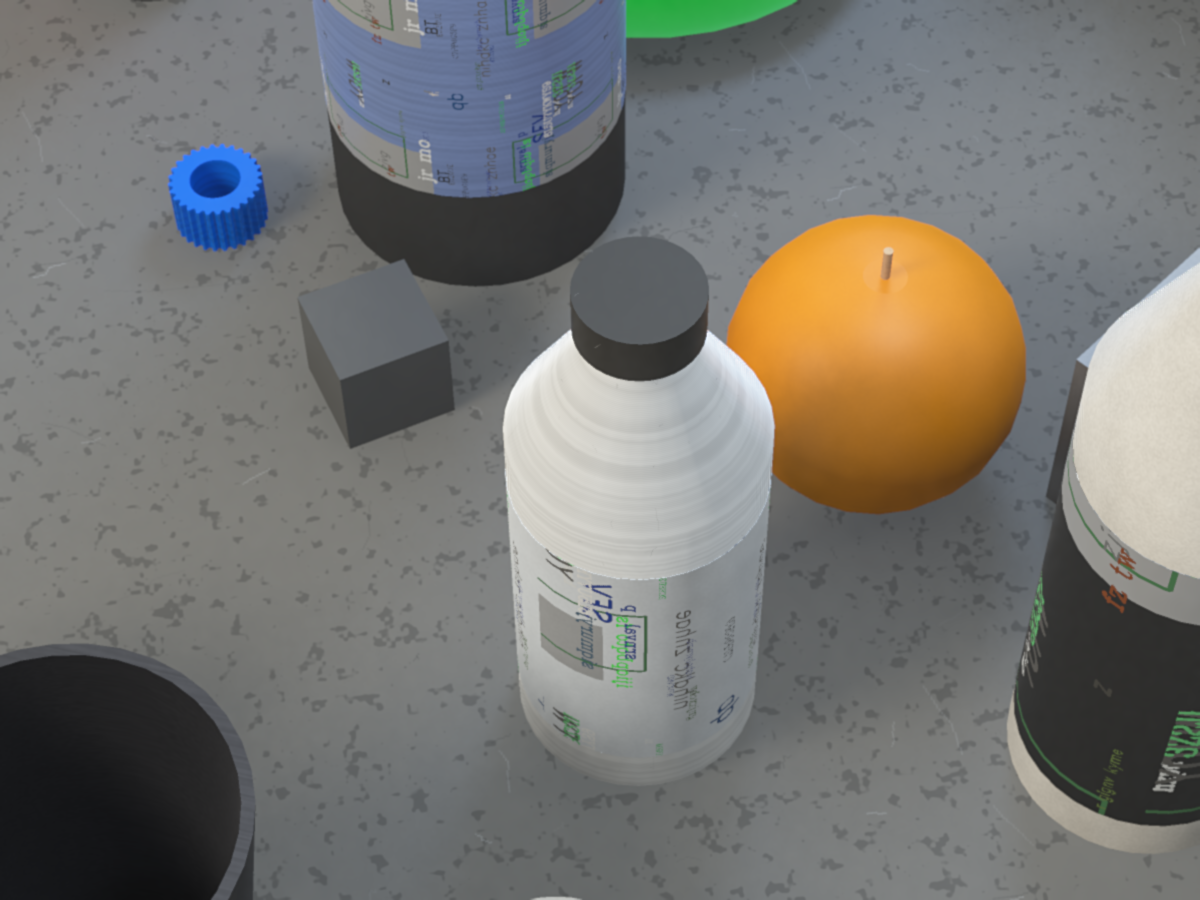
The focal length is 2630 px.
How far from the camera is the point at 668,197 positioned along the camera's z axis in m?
0.800

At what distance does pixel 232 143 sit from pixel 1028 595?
0.932ft

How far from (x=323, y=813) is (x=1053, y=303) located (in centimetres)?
26.4

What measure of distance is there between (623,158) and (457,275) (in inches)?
2.44

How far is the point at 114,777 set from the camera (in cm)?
61.7

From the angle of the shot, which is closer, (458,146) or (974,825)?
(974,825)

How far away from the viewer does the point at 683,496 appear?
586mm

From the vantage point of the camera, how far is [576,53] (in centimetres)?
71.8

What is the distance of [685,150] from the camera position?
811mm

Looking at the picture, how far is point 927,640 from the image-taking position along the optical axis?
70.7 cm

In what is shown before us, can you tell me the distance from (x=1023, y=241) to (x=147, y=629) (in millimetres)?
283

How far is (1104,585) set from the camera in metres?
0.590

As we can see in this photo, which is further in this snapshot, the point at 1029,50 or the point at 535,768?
the point at 1029,50

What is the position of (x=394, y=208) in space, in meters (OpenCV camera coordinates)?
(-0.059, -0.070, 0.761)

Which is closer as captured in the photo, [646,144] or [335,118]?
[335,118]

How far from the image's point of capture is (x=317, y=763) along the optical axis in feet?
2.252

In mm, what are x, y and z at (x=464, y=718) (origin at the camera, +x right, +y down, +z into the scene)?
(-36, 71, 694)

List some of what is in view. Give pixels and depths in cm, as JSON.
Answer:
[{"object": "gear", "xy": [218, 197], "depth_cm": 80.1}, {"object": "cube", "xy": [377, 353], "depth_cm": 72.5}]
